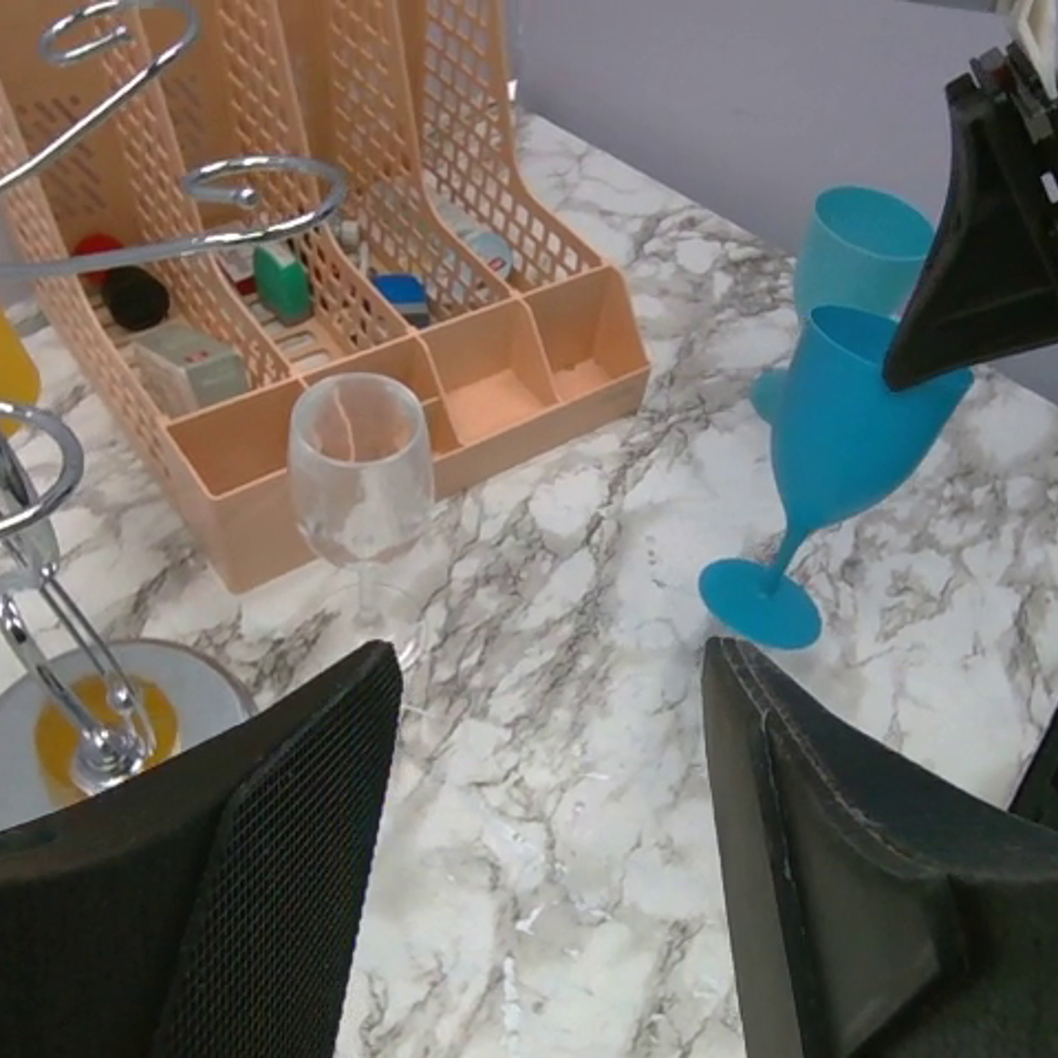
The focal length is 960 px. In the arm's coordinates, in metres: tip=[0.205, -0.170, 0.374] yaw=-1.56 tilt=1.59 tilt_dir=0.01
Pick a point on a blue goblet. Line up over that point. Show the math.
Blue goblet: at (856, 430)
Going straight down, the gripper lands: below the picture
Offset right in the picture ≈ 0.154 m
Offset up in the picture ≈ 0.243 m
Picture right, in the arm's axes = (cos(yaw), sin(yaw)) = (cos(-1.56), sin(-1.56)) = (0.011, -1.000)
Picture up, in the arm's axes = (-sin(yaw), cos(yaw)) = (1.000, 0.011)
Move = offset right * picture right + offset up * picture up = 0.154 * (0.011, -1.000) + 0.243 * (1.000, 0.011) = (0.245, -0.151) m
Target = tip + move = (0.205, -0.170) + (0.245, -0.151) = (0.450, -0.321) m
Distance to move = sqrt(0.245^2 + (-0.151)^2) = 0.288 m
Lined up before moving (within 0.02 m)? 0.288 >= 0.02, so no
